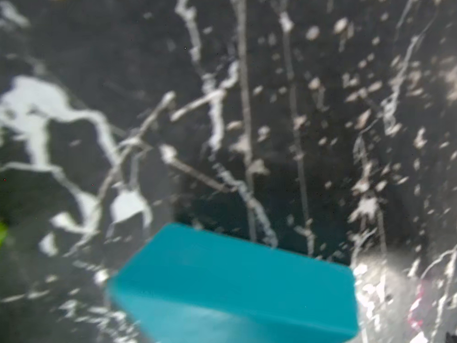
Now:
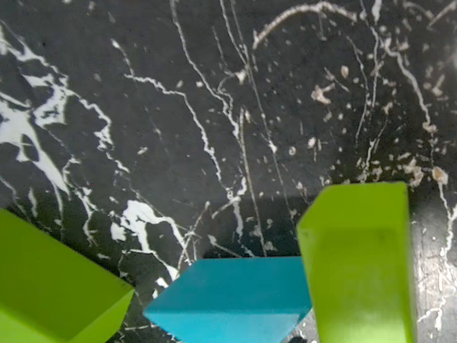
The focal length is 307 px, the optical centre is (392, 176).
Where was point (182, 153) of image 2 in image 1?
[136, 10]
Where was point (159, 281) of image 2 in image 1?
[59, 219]
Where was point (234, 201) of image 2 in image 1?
[214, 97]
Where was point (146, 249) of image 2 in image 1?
[40, 164]
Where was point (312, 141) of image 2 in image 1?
[342, 23]
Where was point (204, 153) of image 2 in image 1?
[176, 17]
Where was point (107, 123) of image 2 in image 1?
out of view
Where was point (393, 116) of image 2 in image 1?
[444, 10]
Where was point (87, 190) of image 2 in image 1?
out of view
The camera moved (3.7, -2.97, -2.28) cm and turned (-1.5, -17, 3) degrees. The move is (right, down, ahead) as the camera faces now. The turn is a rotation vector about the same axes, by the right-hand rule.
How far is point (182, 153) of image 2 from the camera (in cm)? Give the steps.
In image 1: (136, 10)
Lens distortion: small, but non-square pixels can throw off triangulation
Depth by eye ≈ 11.3 cm
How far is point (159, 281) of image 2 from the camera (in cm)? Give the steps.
In image 1: (59, 219)
Lens distortion: small, but non-square pixels can throw off triangulation
Depth by eye ≈ 13.3 cm
